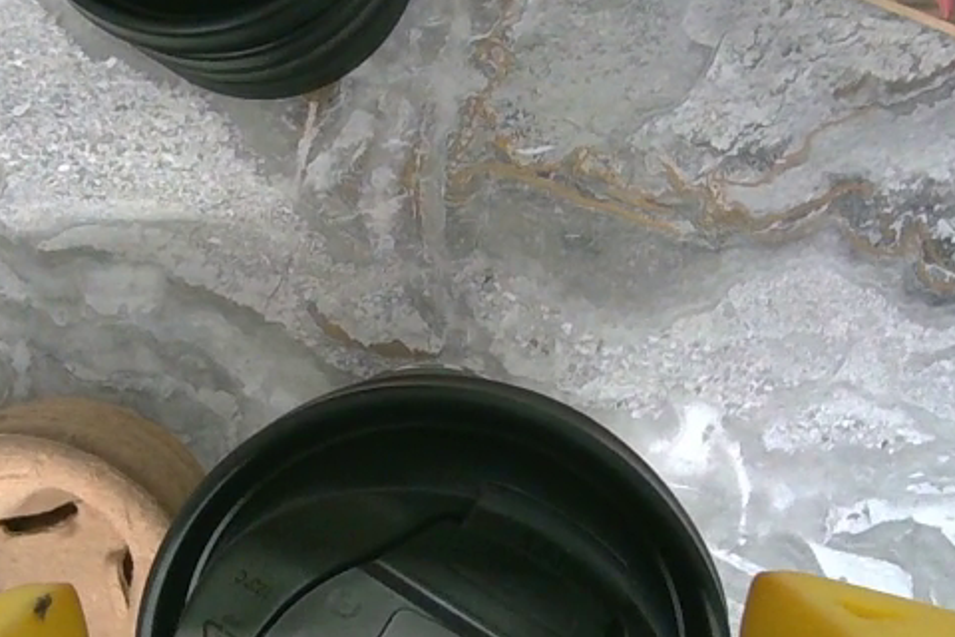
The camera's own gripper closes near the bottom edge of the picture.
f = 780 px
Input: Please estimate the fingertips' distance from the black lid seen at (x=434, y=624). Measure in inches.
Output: about 0.1 in
